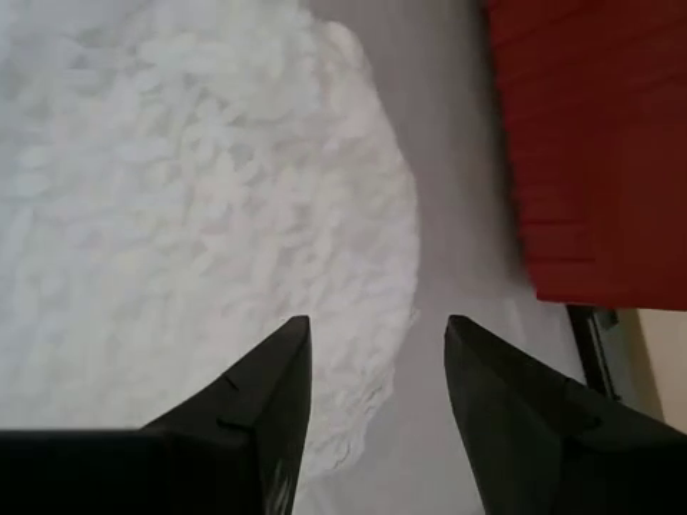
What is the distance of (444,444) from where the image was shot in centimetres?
38.9

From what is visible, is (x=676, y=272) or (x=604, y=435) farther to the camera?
(x=676, y=272)

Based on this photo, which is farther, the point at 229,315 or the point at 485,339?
the point at 229,315

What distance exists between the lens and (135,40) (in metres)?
0.25

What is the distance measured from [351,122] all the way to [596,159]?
0.18 m

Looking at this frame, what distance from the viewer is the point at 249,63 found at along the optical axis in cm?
28.6

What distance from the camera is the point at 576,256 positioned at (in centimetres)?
37.5

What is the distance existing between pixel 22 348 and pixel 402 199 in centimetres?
26.2

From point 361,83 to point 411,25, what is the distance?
3.10 inches

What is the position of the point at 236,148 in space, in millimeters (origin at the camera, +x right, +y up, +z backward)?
(-65, 66, -280)

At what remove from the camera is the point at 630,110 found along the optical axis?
30.4 cm

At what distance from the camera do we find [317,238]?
12.34 inches

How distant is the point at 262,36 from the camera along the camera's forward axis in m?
0.29

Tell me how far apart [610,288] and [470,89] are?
20.2 centimetres

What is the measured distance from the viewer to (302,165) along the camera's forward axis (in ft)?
1.01

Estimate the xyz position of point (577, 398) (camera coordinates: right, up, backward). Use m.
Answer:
(0.034, -0.021, -0.068)

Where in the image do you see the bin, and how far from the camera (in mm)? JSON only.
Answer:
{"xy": [647, 143], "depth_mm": 301}
